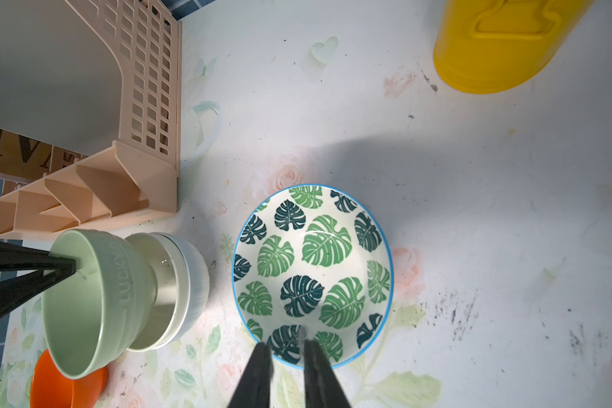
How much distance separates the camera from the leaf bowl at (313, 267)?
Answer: Estimated at 22.2cm.
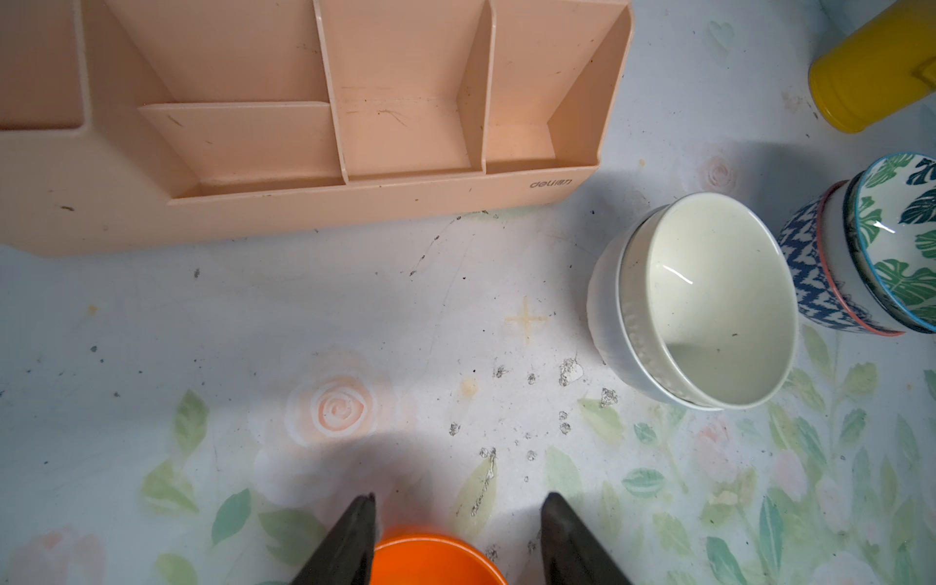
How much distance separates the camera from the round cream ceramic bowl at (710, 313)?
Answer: Estimated at 22.3cm.
